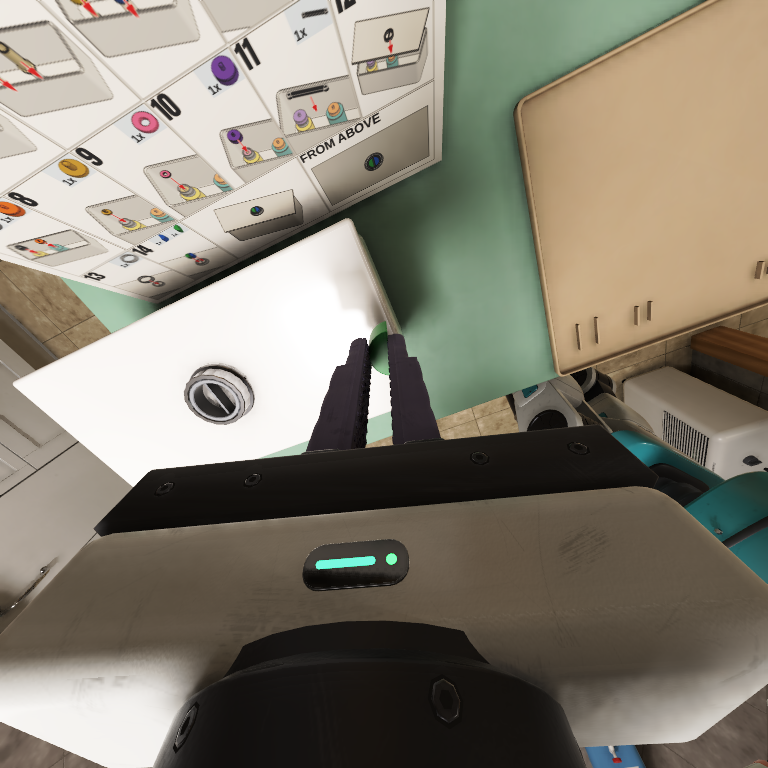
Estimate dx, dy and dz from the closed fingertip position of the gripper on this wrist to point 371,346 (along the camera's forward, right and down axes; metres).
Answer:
(-0.011, -0.005, -0.002)

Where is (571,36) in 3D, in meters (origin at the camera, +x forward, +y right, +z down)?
(0.291, 0.191, -0.354)

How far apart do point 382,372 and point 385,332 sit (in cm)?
3.0

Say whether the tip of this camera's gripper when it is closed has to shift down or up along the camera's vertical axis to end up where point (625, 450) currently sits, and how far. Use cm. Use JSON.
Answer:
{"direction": "down", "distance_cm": 3.9}

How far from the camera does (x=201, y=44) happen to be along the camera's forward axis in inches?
6.79

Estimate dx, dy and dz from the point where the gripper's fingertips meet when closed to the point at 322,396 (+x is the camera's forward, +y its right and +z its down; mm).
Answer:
(70, -56, 36)

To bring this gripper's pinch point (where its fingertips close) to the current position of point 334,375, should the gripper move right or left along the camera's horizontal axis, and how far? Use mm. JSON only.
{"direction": "left", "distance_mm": 23}

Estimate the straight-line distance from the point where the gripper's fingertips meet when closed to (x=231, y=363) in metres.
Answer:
0.145

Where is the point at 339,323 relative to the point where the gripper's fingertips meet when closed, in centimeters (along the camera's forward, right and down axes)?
(3.7, -3.5, -2.8)

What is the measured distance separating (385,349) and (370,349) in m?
0.010

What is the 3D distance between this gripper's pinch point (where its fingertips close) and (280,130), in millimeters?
206

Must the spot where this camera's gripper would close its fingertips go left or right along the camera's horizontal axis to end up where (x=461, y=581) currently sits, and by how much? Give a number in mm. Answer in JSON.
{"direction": "right", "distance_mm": 16}

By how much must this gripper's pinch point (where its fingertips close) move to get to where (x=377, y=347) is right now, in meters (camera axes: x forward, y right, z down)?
(-0.010, -0.001, -0.002)

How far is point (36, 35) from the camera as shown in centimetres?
14.8

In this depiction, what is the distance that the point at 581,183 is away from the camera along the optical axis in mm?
346

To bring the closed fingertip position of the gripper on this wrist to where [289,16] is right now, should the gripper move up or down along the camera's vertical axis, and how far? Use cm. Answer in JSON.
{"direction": "up", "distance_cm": 20.1}

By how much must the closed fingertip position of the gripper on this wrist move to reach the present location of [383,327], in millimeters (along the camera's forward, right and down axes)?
(-6, 3, -16)

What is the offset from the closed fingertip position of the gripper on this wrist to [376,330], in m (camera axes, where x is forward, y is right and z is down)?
(-0.003, -0.002, -0.015)

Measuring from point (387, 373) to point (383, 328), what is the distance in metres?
0.032

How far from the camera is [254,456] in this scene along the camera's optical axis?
0.311 m
